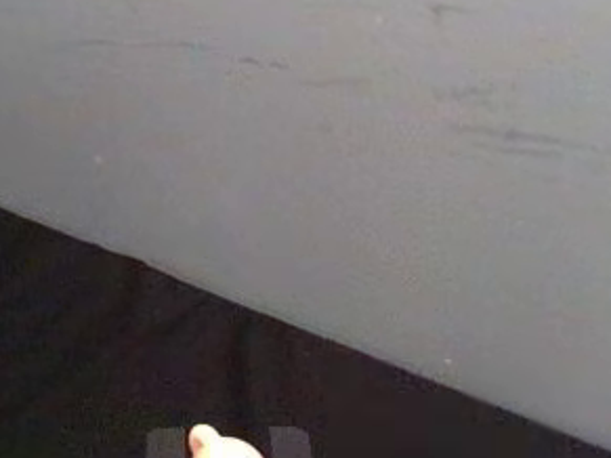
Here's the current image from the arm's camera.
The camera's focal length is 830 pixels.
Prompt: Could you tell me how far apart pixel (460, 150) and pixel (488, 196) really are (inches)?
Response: Roughly 1.1 inches

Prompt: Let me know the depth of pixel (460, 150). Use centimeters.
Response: Roughly 44.4 centimeters

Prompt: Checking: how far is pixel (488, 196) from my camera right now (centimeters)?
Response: Roughly 44.6 centimeters

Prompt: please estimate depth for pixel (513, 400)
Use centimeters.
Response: Roughly 49.3 centimeters

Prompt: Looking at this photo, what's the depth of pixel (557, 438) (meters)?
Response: Roughly 0.460 meters

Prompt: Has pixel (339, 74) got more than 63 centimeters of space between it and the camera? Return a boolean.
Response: False

